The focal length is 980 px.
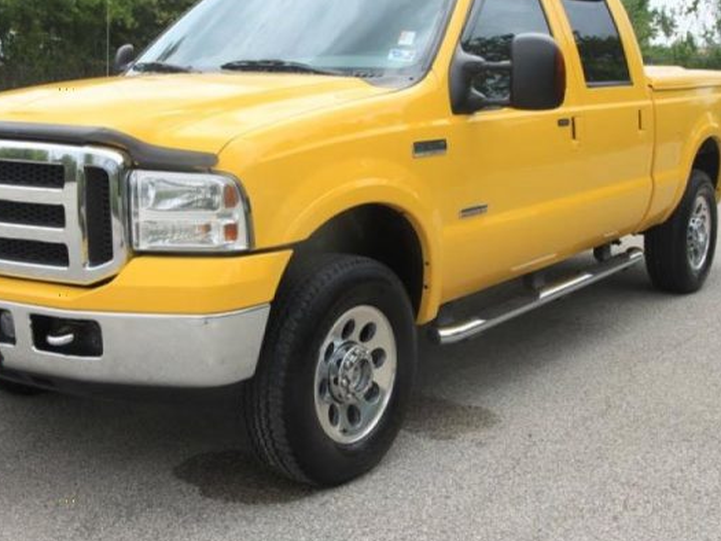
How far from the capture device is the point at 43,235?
3.28 m

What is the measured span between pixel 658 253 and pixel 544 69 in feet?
10.1

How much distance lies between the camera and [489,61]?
15.1 ft

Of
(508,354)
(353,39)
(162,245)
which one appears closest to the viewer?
(162,245)

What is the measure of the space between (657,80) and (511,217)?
83.1 inches

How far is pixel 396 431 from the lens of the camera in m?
4.01

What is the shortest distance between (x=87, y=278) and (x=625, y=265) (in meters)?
3.92

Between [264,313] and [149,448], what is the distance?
3.89 feet

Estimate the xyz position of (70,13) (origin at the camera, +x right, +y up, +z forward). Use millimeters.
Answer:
(-9537, 8471, 31578)

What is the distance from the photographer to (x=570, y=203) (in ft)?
17.0

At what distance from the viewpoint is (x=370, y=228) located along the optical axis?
13.5ft

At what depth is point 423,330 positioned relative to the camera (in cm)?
478

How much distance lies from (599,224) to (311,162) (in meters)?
2.61

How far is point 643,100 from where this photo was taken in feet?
19.4

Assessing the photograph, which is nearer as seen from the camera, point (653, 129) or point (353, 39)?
point (353, 39)

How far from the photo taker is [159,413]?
14.9 feet

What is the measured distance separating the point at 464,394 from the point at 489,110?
4.61ft

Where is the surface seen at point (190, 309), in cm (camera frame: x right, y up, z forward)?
(-55, -13, 313)

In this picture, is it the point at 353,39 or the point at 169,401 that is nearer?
the point at 169,401

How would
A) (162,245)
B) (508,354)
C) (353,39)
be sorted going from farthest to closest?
1. (508,354)
2. (353,39)
3. (162,245)

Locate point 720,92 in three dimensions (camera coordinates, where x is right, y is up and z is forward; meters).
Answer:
(2.59, 1.28, 7.06)

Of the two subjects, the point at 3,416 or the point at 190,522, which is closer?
the point at 190,522

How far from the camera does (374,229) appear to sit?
4.15 meters
